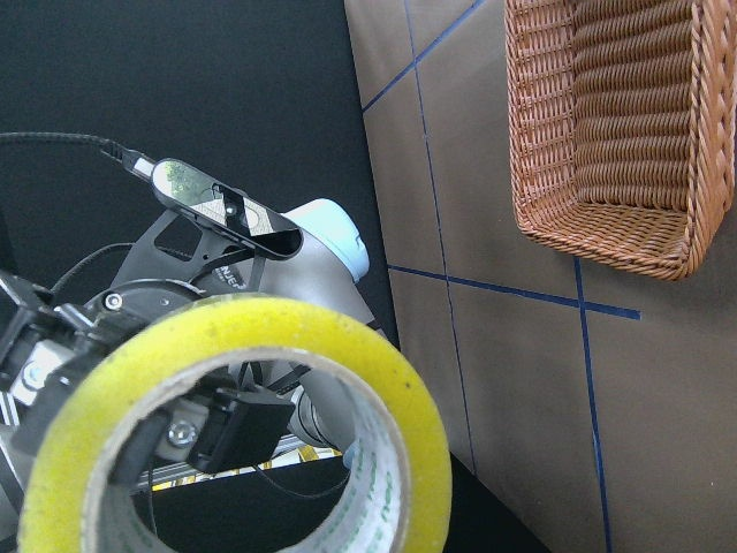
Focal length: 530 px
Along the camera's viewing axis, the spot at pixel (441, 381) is 114.9cm out.
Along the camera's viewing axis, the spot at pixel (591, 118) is 53.2cm out.
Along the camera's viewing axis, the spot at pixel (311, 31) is 131.2cm out.
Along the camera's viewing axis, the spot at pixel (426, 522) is 18.3cm out.
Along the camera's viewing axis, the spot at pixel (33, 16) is 116.6cm out.
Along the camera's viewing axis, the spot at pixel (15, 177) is 118.7cm out.
